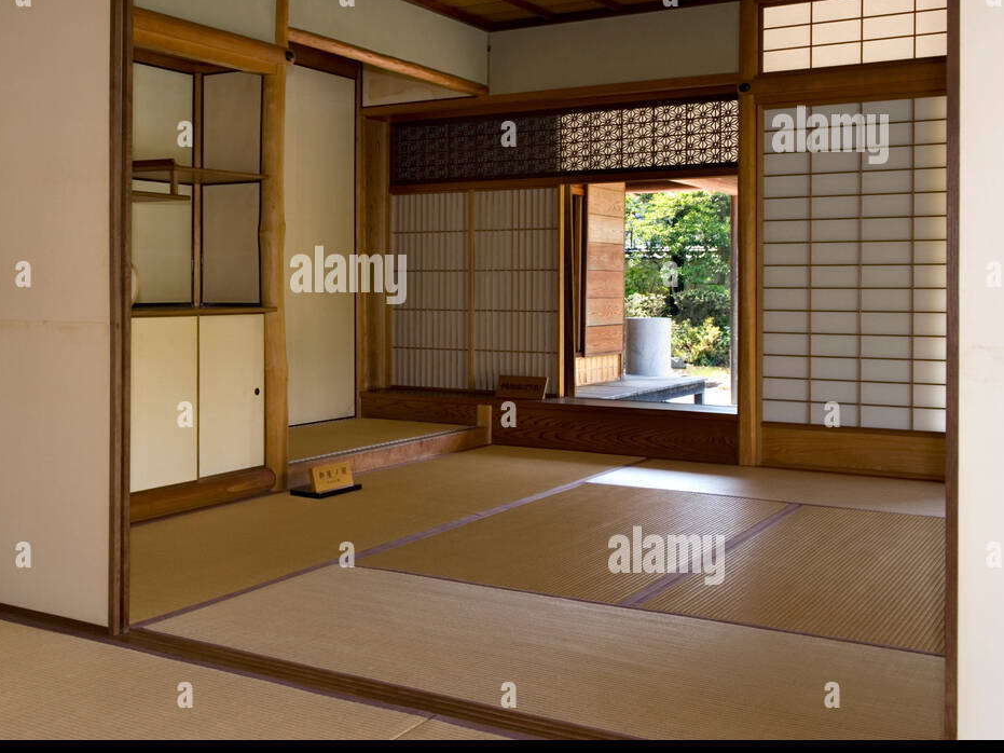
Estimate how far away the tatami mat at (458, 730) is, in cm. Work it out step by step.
Edges: (395, 738), (510, 738)
Actual span ≈ 26.2 cm
Apparent span = 510 - 395 = 115 px
Focal length ≈ 1160 px
Distance from the camera = focal length * actual span / apparent span = 1160 * 26.2 / 115 = 264.3 cm
